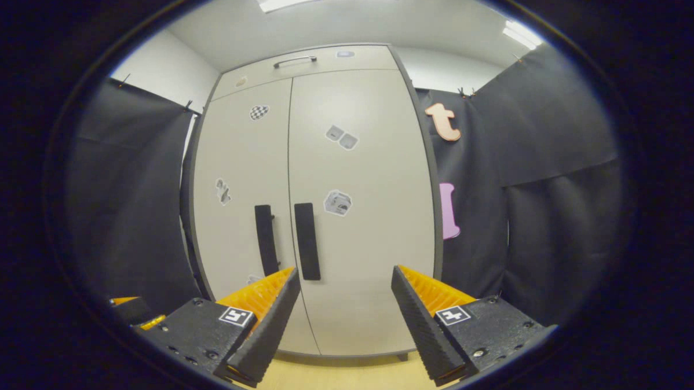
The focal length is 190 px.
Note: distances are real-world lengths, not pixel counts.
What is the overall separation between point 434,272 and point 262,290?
12.84 inches

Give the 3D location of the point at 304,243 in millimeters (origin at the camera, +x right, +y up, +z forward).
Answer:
(-70, -90, 291)

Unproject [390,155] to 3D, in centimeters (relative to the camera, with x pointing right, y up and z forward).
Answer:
(8.1, 8.4, 33.1)

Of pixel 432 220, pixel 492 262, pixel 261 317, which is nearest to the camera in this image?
pixel 261 317

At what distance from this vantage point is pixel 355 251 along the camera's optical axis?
0.323m

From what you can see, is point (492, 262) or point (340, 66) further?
point (492, 262)

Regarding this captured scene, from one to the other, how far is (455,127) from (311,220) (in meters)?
1.078

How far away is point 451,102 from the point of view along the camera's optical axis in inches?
37.30

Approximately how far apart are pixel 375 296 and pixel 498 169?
1102mm

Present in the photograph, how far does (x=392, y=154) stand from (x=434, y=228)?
0.176 metres

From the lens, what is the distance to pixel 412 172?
326 mm

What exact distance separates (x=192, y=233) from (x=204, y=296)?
2.707 ft

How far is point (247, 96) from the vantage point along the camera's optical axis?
1.173 feet

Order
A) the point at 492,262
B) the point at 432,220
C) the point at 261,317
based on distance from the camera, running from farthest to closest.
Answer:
the point at 492,262 → the point at 432,220 → the point at 261,317

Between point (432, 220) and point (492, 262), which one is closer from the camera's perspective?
point (432, 220)

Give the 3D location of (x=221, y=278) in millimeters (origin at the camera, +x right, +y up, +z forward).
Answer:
(-302, -228, 327)

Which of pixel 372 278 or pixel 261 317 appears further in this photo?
pixel 372 278

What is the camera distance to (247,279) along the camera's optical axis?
1.068ft

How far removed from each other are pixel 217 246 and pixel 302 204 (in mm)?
250

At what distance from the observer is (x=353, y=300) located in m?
0.318

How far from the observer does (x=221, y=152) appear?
1.126 feet

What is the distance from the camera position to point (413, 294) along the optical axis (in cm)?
9.7

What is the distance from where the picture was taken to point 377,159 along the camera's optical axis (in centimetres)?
33.2
